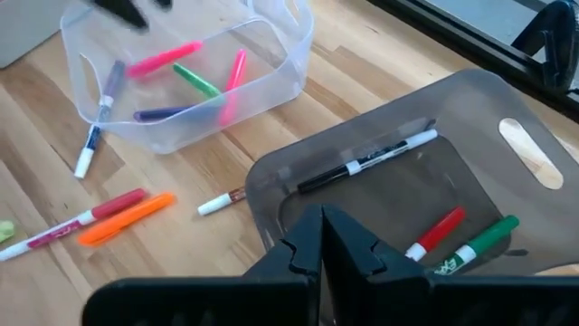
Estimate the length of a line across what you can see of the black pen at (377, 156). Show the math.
True span: about 13.8 cm
Edge pixels: (298, 190), (437, 132)
Apparent span = sqrt((437 - 298)^2 + (190 - 132)^2) = 151 px
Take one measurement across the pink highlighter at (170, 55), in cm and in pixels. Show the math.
True span: about 9.2 cm
Edge pixels: (126, 75), (201, 42)
Apparent span = sqrt((201 - 126)^2 + (75 - 42)^2) = 82 px
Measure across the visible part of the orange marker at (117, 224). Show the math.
True span: about 9.1 cm
Edge pixels: (81, 243), (174, 195)
Apparent span = sqrt((174 - 81)^2 + (243 - 195)^2) = 105 px
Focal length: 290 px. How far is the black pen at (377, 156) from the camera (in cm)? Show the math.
Depth = focal length * true span / apparent span = 290 * 13.8 / 151 = 26.5 cm
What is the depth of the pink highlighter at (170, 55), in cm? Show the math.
Depth = focal length * true span / apparent span = 290 * 9.2 / 82 = 32.5 cm
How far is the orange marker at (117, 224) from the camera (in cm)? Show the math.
Depth = focal length * true span / apparent span = 290 * 9.1 / 105 = 25.1 cm
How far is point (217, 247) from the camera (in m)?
0.256
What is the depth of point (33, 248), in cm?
26.5
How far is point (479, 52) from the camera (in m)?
0.291
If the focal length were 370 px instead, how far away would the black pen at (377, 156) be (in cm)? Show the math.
Depth = focal length * true span / apparent span = 370 * 13.8 / 151 = 33.8 cm
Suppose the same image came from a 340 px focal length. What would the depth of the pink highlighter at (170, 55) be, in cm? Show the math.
Depth = focal length * true span / apparent span = 340 * 9.2 / 82 = 38.1 cm
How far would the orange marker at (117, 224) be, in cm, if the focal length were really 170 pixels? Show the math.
Depth = focal length * true span / apparent span = 170 * 9.1 / 105 = 14.7 cm
